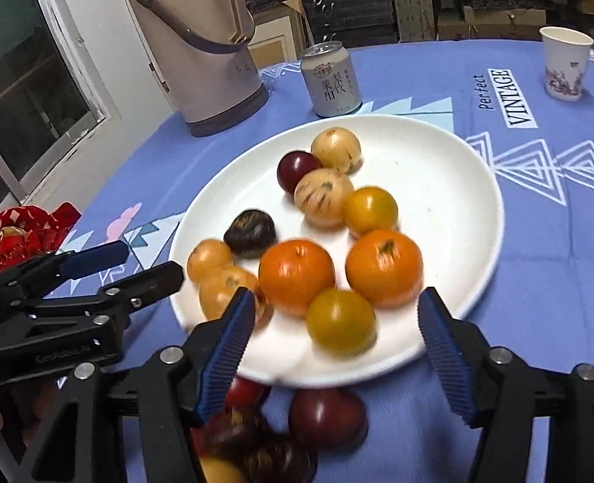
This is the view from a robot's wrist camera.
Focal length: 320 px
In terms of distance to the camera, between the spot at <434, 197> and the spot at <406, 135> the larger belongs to the spot at <406, 135>.
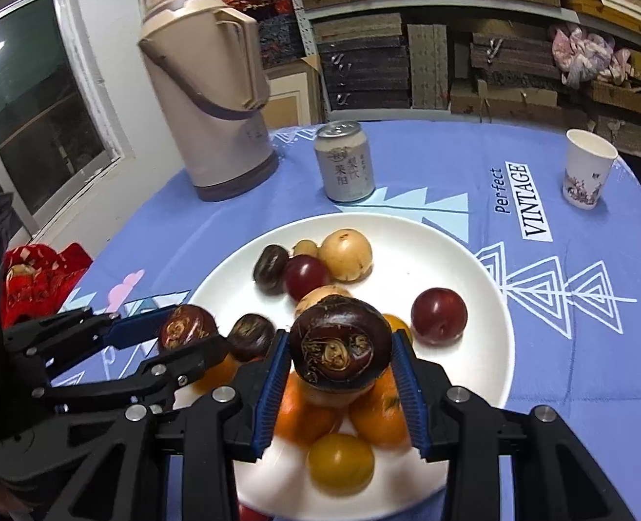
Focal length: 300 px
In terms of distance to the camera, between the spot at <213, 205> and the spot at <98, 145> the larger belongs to the spot at <98, 145>.
